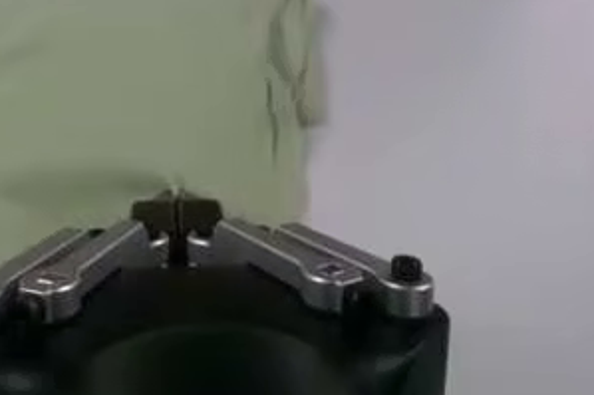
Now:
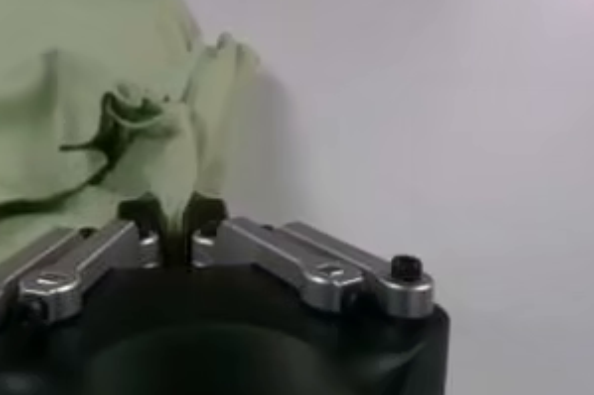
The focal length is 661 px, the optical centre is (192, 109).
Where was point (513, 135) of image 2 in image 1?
[568, 161]
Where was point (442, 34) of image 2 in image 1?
[497, 62]
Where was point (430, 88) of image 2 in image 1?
[486, 114]
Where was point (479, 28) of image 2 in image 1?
[533, 57]
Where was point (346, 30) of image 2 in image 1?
[405, 57]
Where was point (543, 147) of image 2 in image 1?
out of view
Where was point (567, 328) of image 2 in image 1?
out of view
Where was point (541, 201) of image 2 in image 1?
out of view
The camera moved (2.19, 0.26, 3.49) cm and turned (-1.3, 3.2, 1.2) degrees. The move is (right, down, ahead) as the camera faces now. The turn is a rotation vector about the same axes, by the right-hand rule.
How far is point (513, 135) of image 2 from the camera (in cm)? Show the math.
In image 1: (568, 161)
Lens distortion: small
With the camera's turn undone = (568, 161) rotated by (1.3, -3.2, -1.2) degrees = (521, 137)
Shift in x = 521 − 513 = 8 px, too small to triangulate
Depth ≈ 37.4 cm
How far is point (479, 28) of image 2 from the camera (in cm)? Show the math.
In image 1: (533, 57)
Lens distortion: small
With the camera's turn undone = (533, 57) rotated by (1.3, -3.2, -1.2) degrees = (487, 37)
Shift in y = 37 − 28 = 9 px, too small to triangulate
Depth ≈ 49.4 cm
